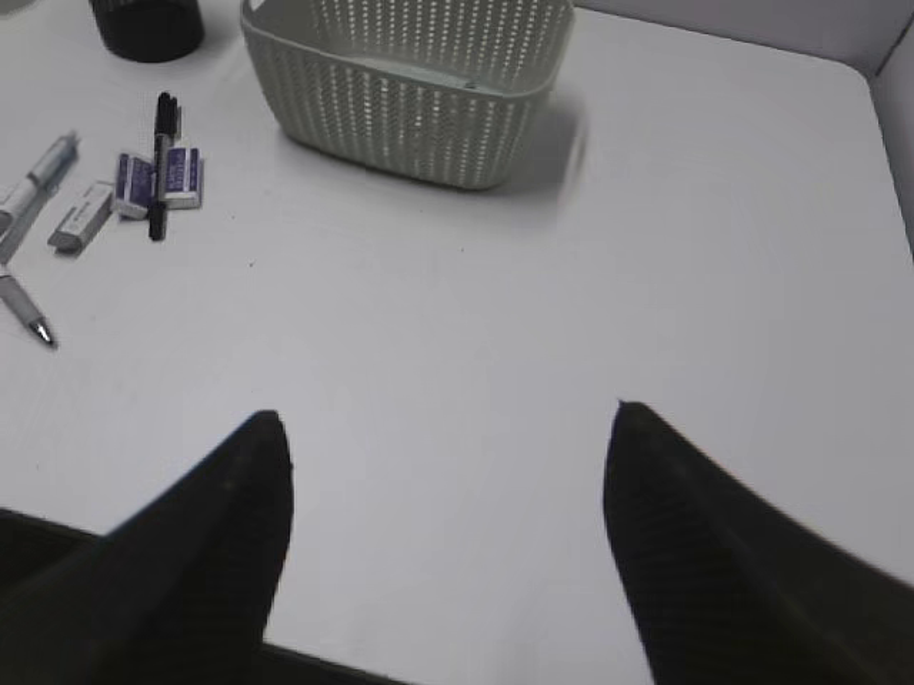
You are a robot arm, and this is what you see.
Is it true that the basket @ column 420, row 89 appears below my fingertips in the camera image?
no
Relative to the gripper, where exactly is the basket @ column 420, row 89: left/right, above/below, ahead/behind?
left 1.3 cm; up 2.4 cm; forward 33.3 cm
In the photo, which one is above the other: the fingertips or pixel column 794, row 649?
the fingertips
